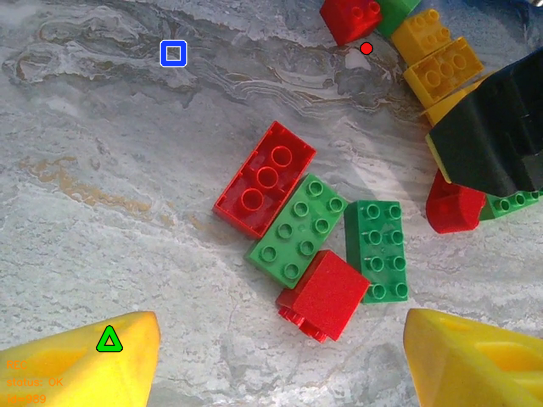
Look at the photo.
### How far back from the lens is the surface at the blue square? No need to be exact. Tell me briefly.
21 centimeters.

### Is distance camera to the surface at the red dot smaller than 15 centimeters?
No

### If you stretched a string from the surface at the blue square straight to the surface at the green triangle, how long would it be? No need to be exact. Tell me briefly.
They're about 19 centimeters apart.

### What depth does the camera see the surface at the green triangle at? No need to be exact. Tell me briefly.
I'd say 7 centimeters.

